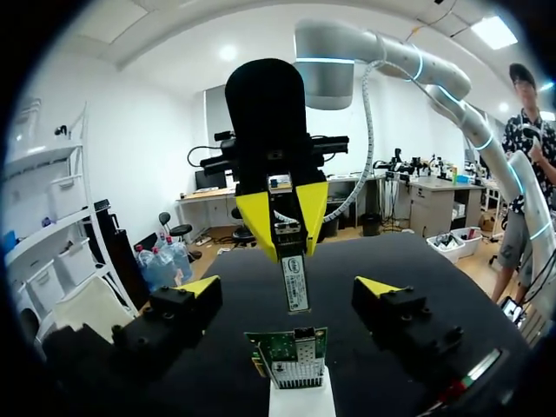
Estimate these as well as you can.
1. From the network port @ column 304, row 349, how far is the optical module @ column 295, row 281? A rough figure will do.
about 61 mm
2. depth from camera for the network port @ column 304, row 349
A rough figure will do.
about 111 mm
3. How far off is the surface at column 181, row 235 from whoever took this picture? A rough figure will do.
about 2008 mm
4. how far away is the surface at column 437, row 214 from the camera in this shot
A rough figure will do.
about 1411 mm
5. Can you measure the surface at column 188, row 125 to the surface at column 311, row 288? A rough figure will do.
about 3336 mm
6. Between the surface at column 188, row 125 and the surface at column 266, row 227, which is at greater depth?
the surface at column 188, row 125
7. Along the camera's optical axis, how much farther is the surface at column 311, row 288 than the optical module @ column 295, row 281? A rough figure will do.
about 266 mm
